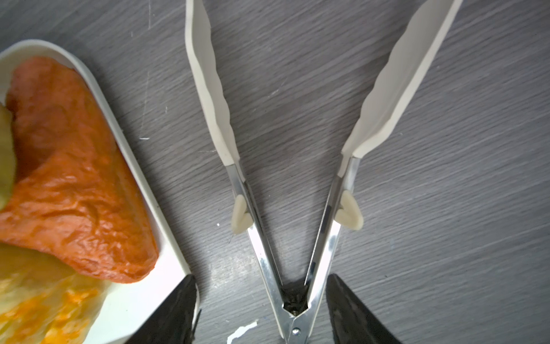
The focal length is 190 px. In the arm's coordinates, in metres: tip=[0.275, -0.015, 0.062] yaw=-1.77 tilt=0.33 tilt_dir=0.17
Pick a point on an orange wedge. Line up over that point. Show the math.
Orange wedge: at (74, 193)
Going straight down, the gripper lands at: (269, 235)
Error right in the picture ≈ -0.103 m
Error up in the picture ≈ 0.037 m
Picture right, in the arm's axes = (cos(yaw), sin(yaw)) = (cos(-1.77), sin(-1.77)) = (-0.198, -0.980)
Picture up, in the arm's axes = (-sin(yaw), cos(yaw)) = (0.980, -0.198)
Move = error right × picture right + error up × picture up = -0.103 × (-0.198, -0.980) + 0.037 × (0.980, -0.198) = (0.057, 0.094) m
Target = tip + move = (0.275, -0.015) + (0.057, 0.094) = (0.332, 0.079) m
Length of the move = √(0.057² + 0.094²) = 0.110 m
Already lined up (within 0.02 m)? 0.110 ≥ 0.02, so no
